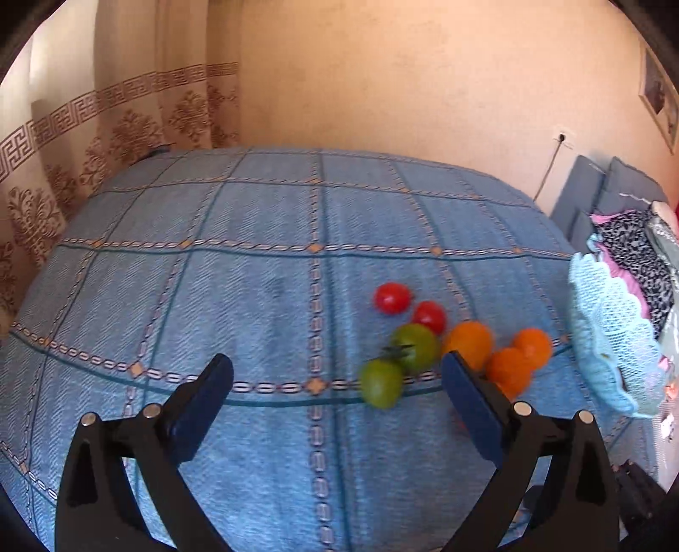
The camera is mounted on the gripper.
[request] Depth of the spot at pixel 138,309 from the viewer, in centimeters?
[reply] Around 16.8 cm.
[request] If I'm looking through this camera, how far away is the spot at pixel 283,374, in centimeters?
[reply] About 16.0 cm from the camera.
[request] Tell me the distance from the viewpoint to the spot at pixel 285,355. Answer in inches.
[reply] Somewhere near 6.7 in.
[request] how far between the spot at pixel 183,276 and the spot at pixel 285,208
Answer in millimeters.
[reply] Around 134 mm, point to point.
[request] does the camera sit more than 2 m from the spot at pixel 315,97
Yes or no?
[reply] no
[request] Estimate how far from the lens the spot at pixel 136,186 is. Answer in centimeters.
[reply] It's roughly 28.7 cm from the lens.
